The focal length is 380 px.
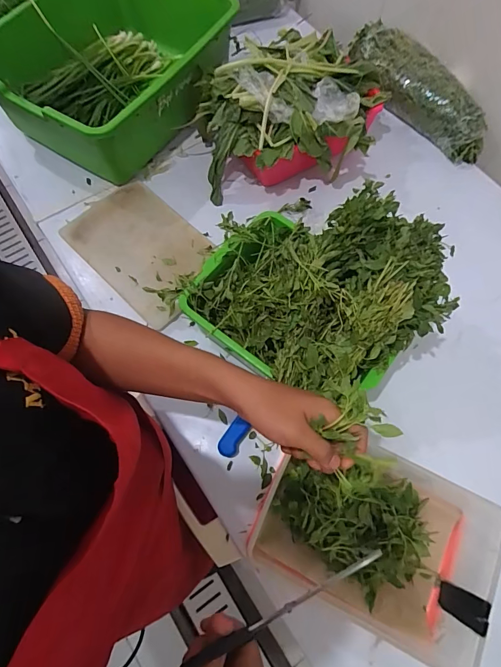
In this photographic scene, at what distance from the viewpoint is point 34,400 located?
0.267 metres

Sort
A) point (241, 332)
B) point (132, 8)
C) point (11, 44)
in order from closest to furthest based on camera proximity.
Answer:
point (241, 332) < point (11, 44) < point (132, 8)

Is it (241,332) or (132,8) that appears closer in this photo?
(241,332)

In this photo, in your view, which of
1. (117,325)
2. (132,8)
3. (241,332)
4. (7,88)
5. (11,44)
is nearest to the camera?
(117,325)

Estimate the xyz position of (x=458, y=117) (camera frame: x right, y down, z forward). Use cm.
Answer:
(42.4, -44.0, 78.7)

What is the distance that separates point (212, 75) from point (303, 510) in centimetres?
78.1

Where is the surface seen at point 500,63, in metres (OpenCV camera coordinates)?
(0.518, -0.559, 0.803)

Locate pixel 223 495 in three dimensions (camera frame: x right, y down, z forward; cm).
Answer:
(-4.1, 24.7, 56.3)

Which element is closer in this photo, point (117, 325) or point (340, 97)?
point (117, 325)

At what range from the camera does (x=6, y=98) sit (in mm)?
691

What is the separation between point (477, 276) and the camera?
724 millimetres

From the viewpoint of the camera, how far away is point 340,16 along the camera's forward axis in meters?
1.301

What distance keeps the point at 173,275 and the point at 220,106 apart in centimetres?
33.1

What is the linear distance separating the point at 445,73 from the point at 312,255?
0.593 meters

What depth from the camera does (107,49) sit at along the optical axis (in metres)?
0.831

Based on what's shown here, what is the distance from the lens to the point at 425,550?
1.584 ft

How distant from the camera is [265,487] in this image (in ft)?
1.835

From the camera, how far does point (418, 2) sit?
856 millimetres

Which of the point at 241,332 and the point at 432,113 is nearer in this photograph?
the point at 241,332

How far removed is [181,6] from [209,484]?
39.29 inches

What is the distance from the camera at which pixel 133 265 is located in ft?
2.271

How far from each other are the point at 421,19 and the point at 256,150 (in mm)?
553

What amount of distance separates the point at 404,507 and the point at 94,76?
1001mm
